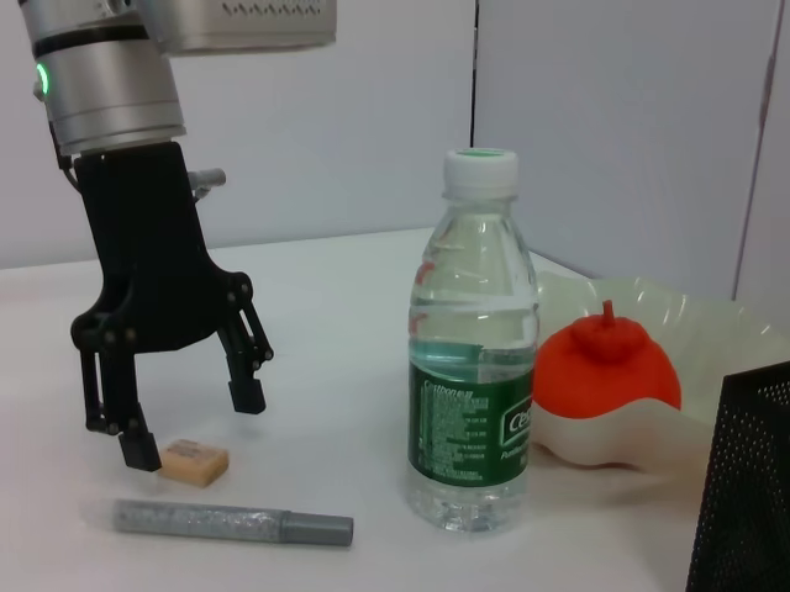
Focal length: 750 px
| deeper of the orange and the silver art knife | The orange. |
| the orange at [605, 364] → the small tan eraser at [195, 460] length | 23 centimetres. |
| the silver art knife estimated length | 11 centimetres. |
